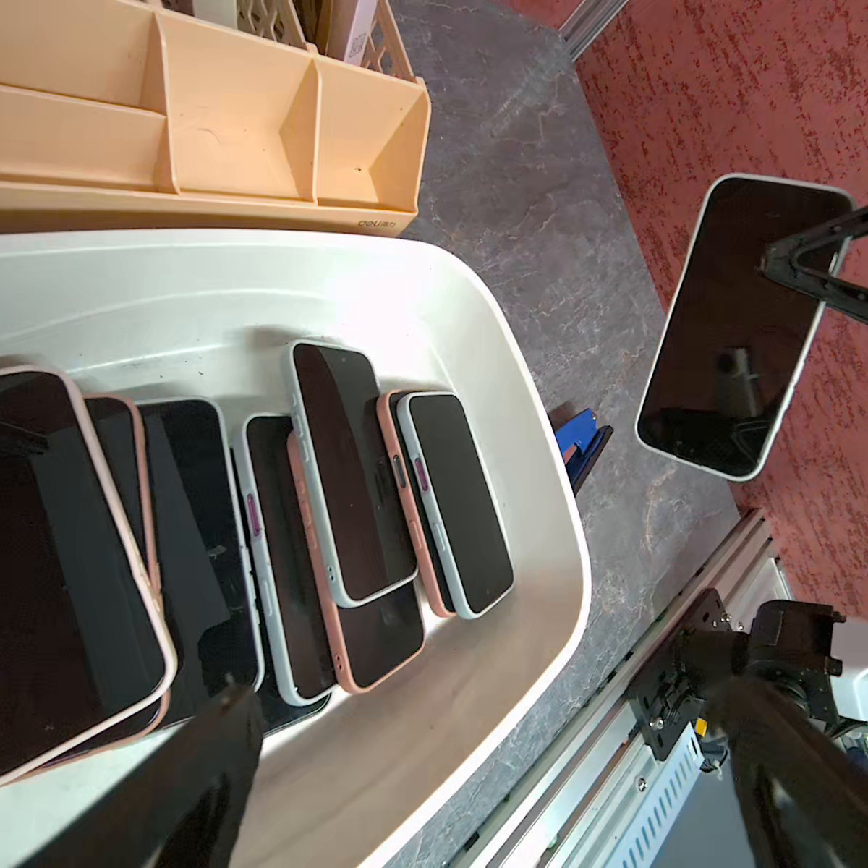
the white-edged phone at pixel (361, 522) end-to-end length = 150mm
range to the white-edged phone at pixel (361, 522) = 293mm
